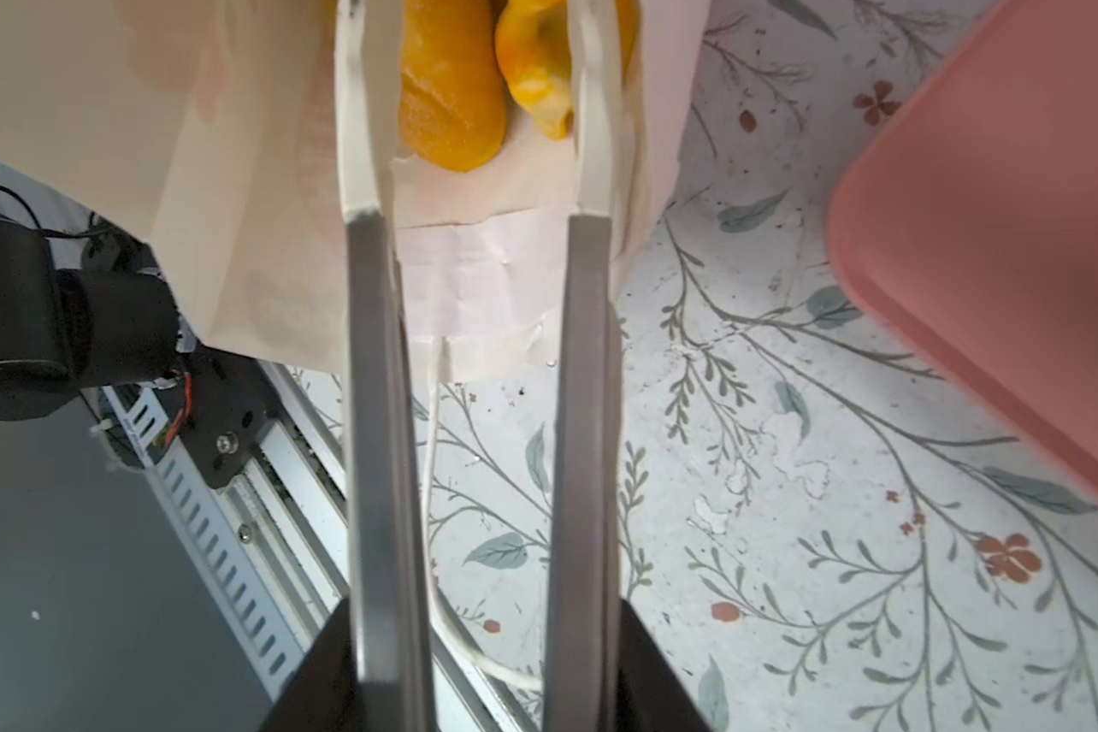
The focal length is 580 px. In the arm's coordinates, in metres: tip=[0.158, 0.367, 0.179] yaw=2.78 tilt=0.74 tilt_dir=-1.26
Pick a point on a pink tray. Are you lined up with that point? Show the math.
Pink tray: at (980, 219)
Spot straight below the gripper: (481, 631)
Offset right in the image ≈ 0.100 m
Offset up in the image ≈ 0.083 m
Image right, in the arm's axes = (cos(yaw), sin(yaw)) = (cos(2.78), sin(2.78)) = (-0.935, 0.354)
Image up, in the arm's axes = (-sin(yaw), cos(yaw)) = (-0.354, -0.935)
Move = offset right × image right + offset up × image up = 0.100 × (-0.935, 0.354) + 0.083 × (-0.354, -0.935) = (-0.123, -0.042) m
Target = tip + move = (0.158, 0.367) + (-0.123, -0.042) = (0.035, 0.325) m
Distance to move = √((-0.123)² + (-0.042)²) = 0.130 m
Lined up (within 0.02 m)? 0.130 ≥ 0.02, so no
